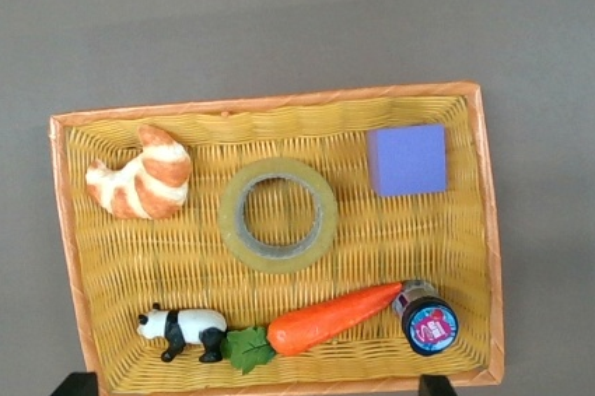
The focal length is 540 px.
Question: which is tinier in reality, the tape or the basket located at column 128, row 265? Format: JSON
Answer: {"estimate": "tape"}

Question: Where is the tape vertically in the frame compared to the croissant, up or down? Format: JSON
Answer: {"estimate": "down"}

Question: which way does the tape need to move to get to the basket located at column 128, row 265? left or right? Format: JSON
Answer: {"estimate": "left"}

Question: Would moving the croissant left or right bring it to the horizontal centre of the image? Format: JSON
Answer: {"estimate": "right"}

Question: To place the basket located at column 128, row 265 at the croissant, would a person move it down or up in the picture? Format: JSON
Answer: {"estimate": "up"}

